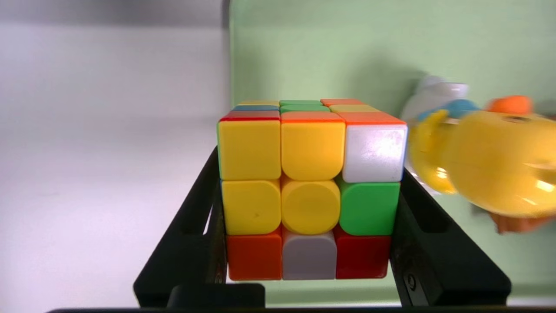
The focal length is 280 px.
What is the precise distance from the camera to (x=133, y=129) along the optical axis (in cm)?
22.4

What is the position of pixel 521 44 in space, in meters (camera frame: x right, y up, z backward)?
(0.203, 0.095, -0.231)

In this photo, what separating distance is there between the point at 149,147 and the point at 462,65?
10.51 inches

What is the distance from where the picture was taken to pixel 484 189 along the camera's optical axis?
136 millimetres

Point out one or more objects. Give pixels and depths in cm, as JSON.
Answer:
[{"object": "colorful puzzle cube", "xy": [310, 199], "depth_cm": 10.0}]

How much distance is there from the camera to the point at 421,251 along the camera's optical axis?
3.18 inches

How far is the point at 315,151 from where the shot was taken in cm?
9.5

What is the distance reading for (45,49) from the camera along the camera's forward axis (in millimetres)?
211

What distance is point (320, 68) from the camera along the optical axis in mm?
224

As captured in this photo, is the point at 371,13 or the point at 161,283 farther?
the point at 371,13

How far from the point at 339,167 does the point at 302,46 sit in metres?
0.154

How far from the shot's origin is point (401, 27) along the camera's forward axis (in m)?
0.223

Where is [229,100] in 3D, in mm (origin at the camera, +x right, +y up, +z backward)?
(-39, 46, -225)

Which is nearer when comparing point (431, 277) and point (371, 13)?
point (431, 277)

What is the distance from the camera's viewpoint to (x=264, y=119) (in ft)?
0.304

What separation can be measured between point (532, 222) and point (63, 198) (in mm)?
376

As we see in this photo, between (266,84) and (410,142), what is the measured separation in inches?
4.60
